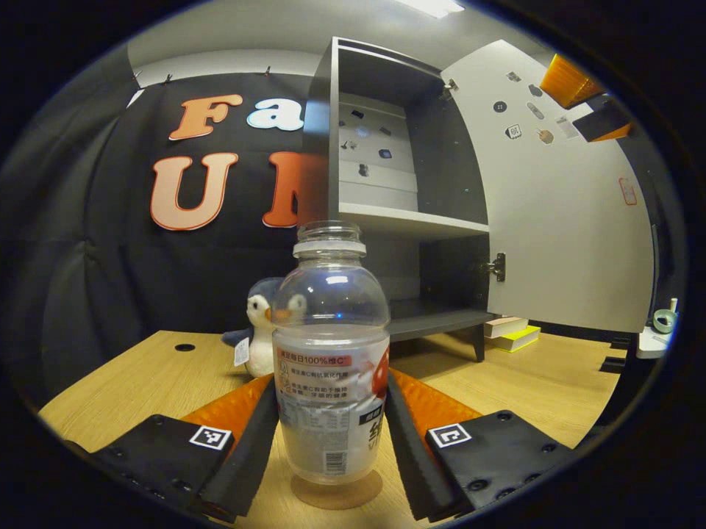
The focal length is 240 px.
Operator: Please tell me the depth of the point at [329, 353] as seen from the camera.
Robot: 0.094 meters
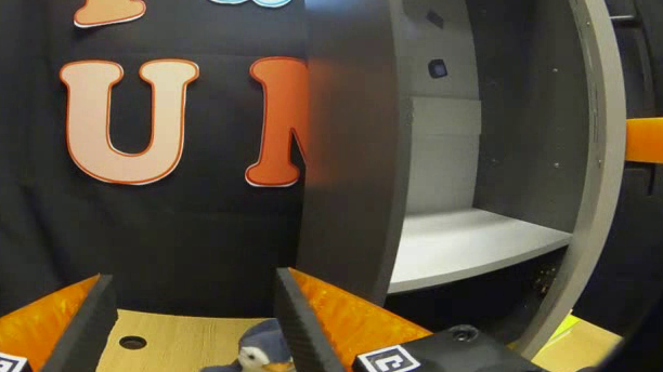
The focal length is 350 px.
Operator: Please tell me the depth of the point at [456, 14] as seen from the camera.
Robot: 0.624 meters
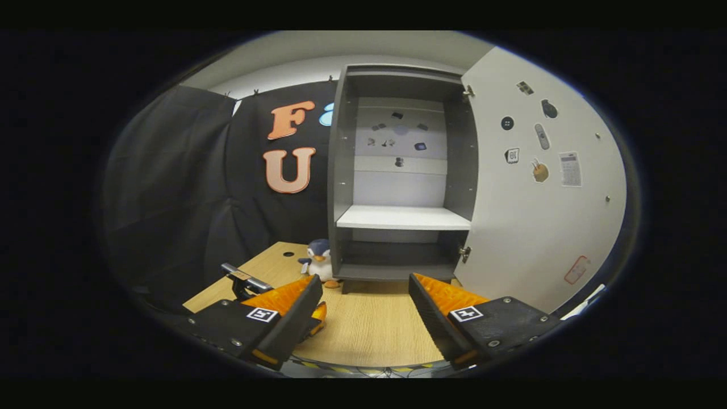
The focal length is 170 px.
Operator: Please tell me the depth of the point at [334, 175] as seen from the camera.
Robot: 0.401 meters
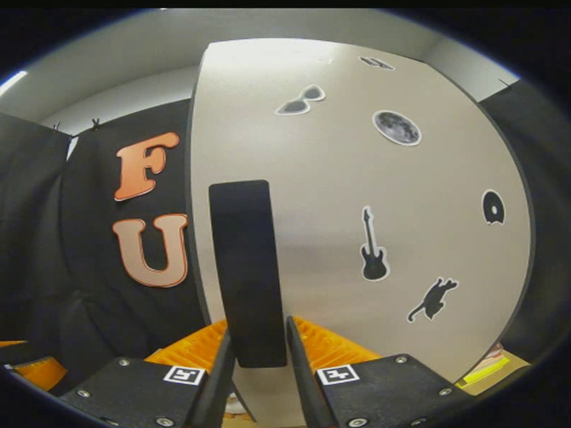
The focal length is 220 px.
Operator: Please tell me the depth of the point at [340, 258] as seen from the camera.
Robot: 0.152 meters
